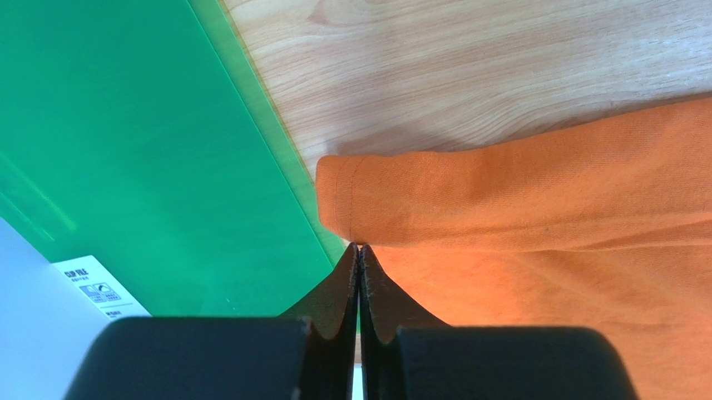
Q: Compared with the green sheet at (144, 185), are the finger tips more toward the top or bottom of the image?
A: bottom
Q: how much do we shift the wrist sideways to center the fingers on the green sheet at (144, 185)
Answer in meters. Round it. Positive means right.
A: -0.12
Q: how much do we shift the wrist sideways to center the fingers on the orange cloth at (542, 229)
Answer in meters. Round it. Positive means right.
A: 0.07
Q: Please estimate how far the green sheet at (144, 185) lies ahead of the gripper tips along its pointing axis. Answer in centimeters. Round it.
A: 6
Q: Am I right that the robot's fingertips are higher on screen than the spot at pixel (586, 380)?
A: yes
